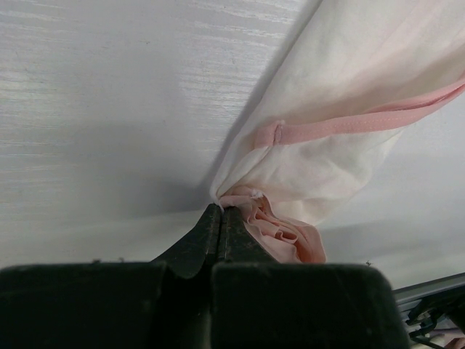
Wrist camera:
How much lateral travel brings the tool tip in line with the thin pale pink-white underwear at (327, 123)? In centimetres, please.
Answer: 5 centimetres right, roughly.
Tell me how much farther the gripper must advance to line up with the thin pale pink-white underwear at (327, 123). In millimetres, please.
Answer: Something like 16 millimetres.
